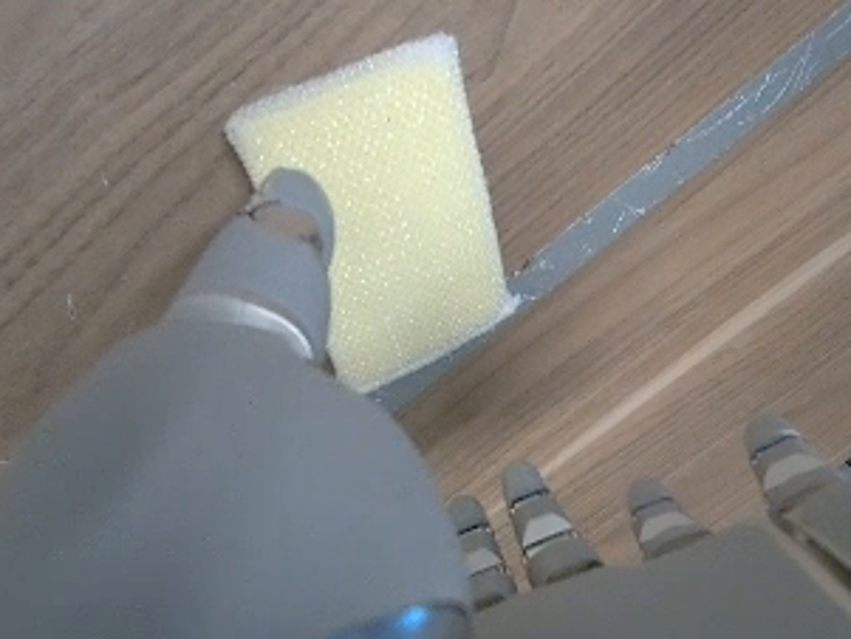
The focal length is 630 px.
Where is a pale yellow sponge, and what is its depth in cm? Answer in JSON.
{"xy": [366, 125], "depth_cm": 19.2}
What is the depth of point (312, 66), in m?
0.201
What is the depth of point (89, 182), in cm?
19.6
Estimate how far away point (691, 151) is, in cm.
26.4
